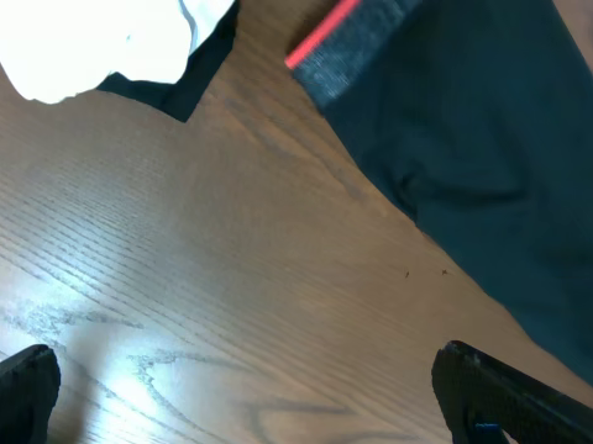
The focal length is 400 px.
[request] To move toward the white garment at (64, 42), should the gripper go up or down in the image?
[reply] up
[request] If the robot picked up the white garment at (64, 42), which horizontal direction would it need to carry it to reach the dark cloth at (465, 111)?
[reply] right
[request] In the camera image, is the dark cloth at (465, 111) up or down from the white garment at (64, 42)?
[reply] down
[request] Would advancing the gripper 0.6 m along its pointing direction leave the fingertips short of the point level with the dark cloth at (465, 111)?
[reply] nope
